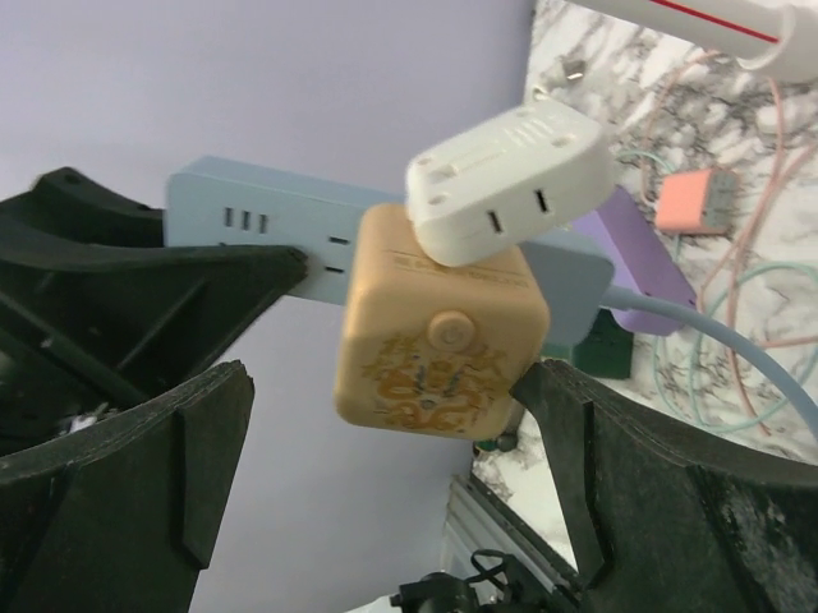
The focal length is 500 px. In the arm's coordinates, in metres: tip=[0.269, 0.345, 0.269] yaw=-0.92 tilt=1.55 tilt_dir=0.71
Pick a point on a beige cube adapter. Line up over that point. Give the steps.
Beige cube adapter: at (439, 341)
Spot straight below the gripper: (391, 375)
Error right in the image ~ 0.018 m
Error up in the image ~ 0.001 m
Image right, in the arm's axes = (cos(yaw), sin(yaw)) = (cos(-0.92), sin(-0.92)) = (0.606, -0.796)
Image up, in the arm's axes = (-sin(yaw), cos(yaw)) = (0.796, 0.606)
Move = error right * image right + error up * image up = 0.018 * (0.606, -0.796) + 0.001 * (0.796, 0.606) = (0.012, -0.014) m
New position = tip + move = (0.269, 0.345) + (0.012, -0.014) = (0.281, 0.331) m
Length of the move = sqrt(0.012**2 + (-0.014)**2) = 0.018 m
Lined up before the move (within 0.02 m)? 0.018 < 0.02, so yes
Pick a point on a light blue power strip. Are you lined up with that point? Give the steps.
Light blue power strip: at (223, 201)
Spot straight below the gripper: (391, 375)
Error right in the image ~ -0.010 m
Error up in the image ~ 0.066 m
Image right, in the arm's axes = (cos(yaw), sin(yaw)) = (cos(-0.92), sin(-0.92)) = (0.606, -0.796)
Image up, in the arm's axes = (-sin(yaw), cos(yaw)) = (0.796, 0.606)
Move = error right * image right + error up * image up = -0.010 * (0.606, -0.796) + 0.066 * (0.796, 0.606) = (0.046, 0.048) m
New position = tip + move = (0.269, 0.345) + (0.046, 0.048) = (0.315, 0.393) m
Length of the move = sqrt(0.046**2 + 0.048**2) = 0.066 m
Lined up (within 0.02 m)? 0.066 >= 0.02, so no
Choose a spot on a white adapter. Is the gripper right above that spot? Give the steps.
White adapter: at (515, 178)
Spot straight below the gripper: (391, 375)
Error right in the image ~ 0.058 m
Error up in the image ~ 0.026 m
Image right, in the arm's axes = (cos(yaw), sin(yaw)) = (cos(-0.92), sin(-0.92)) = (0.606, -0.796)
Image up, in the arm's axes = (-sin(yaw), cos(yaw)) = (0.796, 0.606)
Move = error right * image right + error up * image up = 0.058 * (0.606, -0.796) + 0.026 * (0.796, 0.606) = (0.056, -0.030) m
New position = tip + move = (0.269, 0.345) + (0.056, -0.030) = (0.325, 0.315) m
Length of the move = sqrt(0.056**2 + (-0.030)**2) = 0.064 m
Lined up (within 0.02 m)? 0.064 >= 0.02, so no
